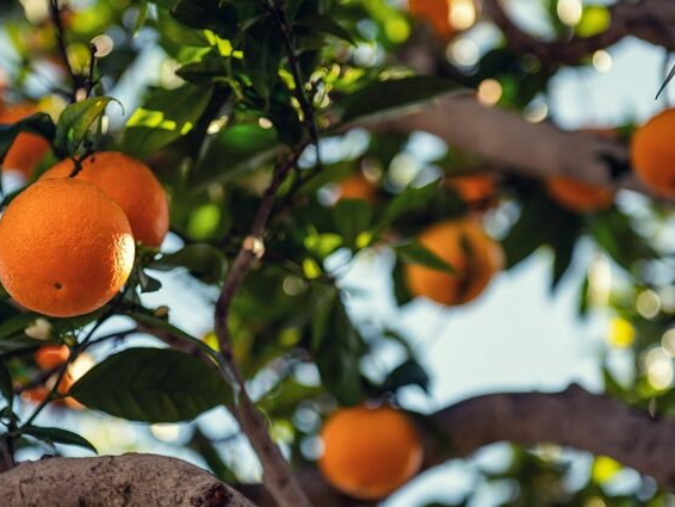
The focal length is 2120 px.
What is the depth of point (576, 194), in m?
1.96
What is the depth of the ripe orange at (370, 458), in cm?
172.9
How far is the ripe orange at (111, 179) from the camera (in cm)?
142.6
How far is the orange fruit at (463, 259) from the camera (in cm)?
191.8
